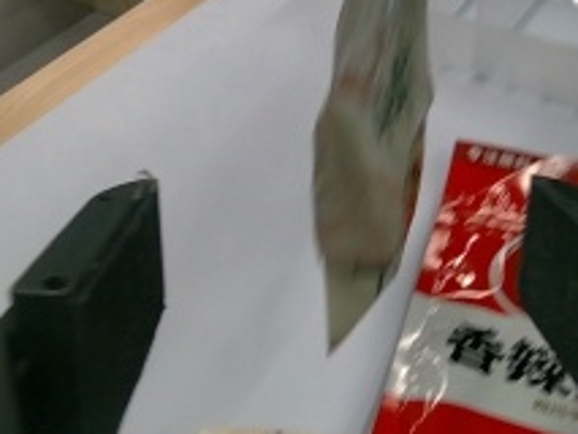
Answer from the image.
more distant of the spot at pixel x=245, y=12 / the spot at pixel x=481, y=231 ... The spot at pixel x=245, y=12.
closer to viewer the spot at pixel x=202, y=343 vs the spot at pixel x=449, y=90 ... The spot at pixel x=202, y=343.
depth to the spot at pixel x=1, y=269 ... 35.4 cm.
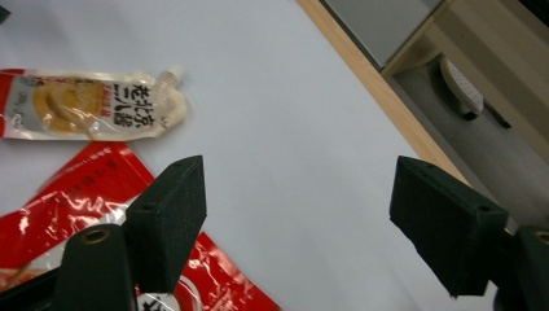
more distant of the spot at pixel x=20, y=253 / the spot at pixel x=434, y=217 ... The spot at pixel x=20, y=253.
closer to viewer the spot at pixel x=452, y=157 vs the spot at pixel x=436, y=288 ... The spot at pixel x=436, y=288.
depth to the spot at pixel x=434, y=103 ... 162.4 cm.
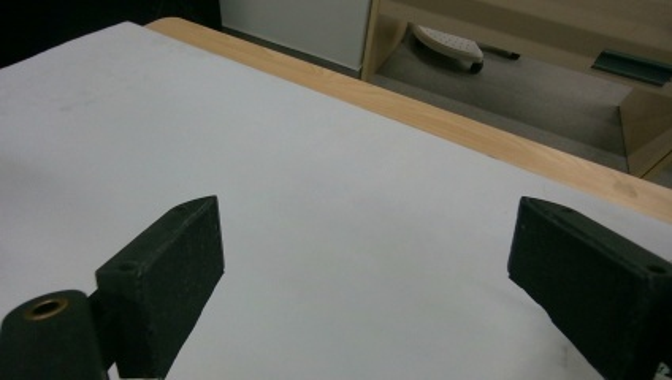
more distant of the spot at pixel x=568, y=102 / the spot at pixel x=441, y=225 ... The spot at pixel x=568, y=102.
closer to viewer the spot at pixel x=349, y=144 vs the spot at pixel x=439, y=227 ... The spot at pixel x=439, y=227.
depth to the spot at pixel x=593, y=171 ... 39.8 cm.
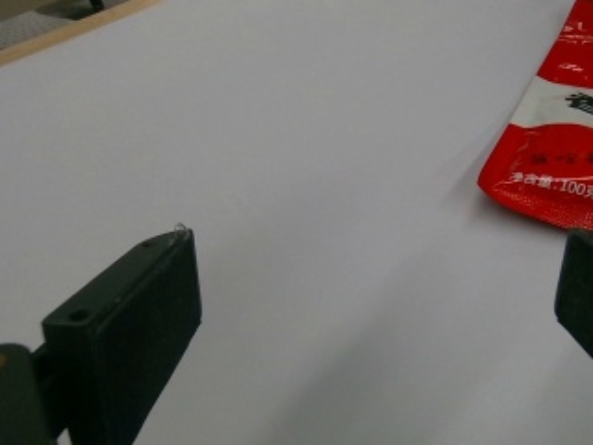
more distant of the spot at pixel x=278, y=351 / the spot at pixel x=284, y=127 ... The spot at pixel x=284, y=127.
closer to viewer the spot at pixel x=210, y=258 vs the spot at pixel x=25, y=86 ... The spot at pixel x=210, y=258.
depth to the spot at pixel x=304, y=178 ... 21.8 cm.
